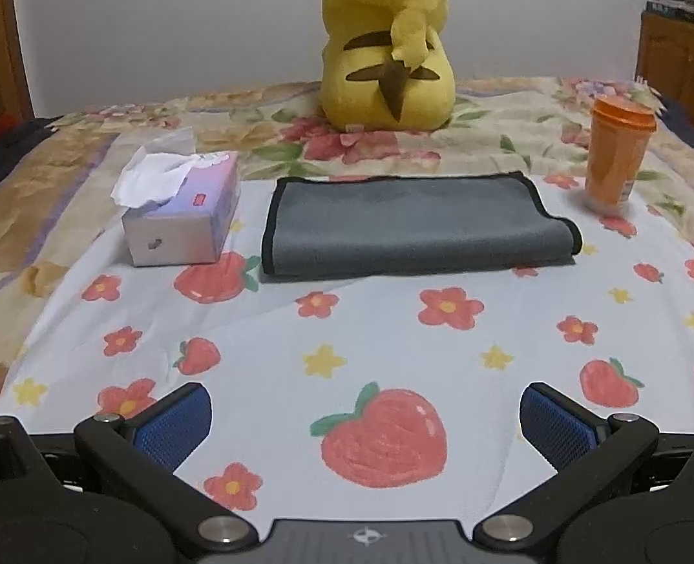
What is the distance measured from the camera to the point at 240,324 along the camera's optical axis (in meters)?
0.37

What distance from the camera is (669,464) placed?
0.08m

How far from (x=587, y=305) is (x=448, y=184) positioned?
0.782 feet

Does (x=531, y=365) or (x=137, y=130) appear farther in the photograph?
(x=137, y=130)

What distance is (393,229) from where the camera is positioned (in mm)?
457

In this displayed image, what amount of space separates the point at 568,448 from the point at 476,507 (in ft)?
0.53

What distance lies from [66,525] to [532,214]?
510 mm

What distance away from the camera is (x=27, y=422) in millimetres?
278

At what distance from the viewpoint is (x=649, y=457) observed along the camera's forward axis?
0.08m

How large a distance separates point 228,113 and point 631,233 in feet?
2.53

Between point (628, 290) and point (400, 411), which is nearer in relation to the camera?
point (400, 411)

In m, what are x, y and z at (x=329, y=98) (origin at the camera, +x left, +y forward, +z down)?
(0.032, 0.778, -0.311)

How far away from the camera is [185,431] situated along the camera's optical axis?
0.12 m

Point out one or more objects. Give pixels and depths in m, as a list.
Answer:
- tissue box (184, 210): 0.415 m
- white flower-print sheet (397, 346): 0.351 m
- grey towel (417, 225): 0.466 m
- orange cup (617, 159): 0.470 m
- yellow plush toy (388, 23): 0.688 m

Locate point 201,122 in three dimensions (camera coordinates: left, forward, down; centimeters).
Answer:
(28.6, 87.5, -31.0)

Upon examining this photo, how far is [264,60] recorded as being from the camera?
5.300 feet

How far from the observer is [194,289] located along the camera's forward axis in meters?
0.41

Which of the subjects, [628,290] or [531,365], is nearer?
[531,365]
